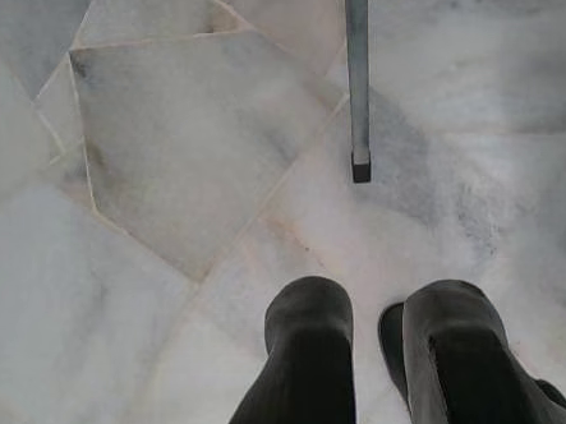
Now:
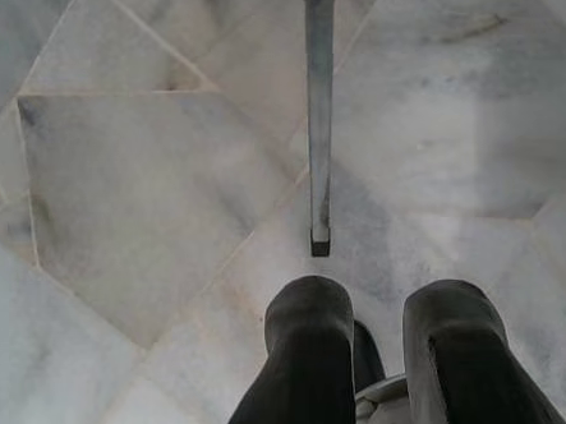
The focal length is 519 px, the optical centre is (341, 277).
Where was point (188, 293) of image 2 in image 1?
[235, 226]
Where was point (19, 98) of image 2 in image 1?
[71, 53]
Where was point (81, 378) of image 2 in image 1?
[138, 315]
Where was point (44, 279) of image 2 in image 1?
[100, 221]
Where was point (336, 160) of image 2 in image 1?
[372, 87]
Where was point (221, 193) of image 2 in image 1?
[263, 127]
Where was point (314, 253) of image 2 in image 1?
[356, 179]
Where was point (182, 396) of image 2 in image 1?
[234, 327]
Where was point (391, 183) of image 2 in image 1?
[427, 105]
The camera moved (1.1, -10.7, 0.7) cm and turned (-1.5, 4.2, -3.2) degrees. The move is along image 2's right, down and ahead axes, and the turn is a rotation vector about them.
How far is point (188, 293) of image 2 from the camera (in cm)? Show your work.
In image 1: (235, 226)
Lens distortion: small
With the camera's turn undone = (235, 226) rotated by (1.5, -4.2, 3.2) degrees = (198, 204)
Disparity in y = 204 - 293 = -89 px
Pixels from centre = 204 - 277 = -73 px
Depth = (focal length · move down - pixels from centre · move ahead) / disparity = (519 · (-10.7) - (-73) · 0.7) / (-89) = (-5553.3 - (-51.1)) / (-89) = -5502.2 / (-89) = 61.8 cm
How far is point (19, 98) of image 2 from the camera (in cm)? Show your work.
In image 1: (71, 53)
Lens distortion: small
With the camera's turn undone = (71, 53) rotated by (1.5, -4.2, 3.2) degrees = (31, 10)
Disparity in y = 10 - 98 = -88 px
Pixels from centre = 10 - 277 = -267 px
Depth = (focal length · move down - pixels from centre · move ahead) / disparity = (519 · (-10.7) - (-267) · 0.7) / (-88) = (-5553.3 - (-186.9)) / (-88) = -5366.4 / (-88) = 61.0 cm
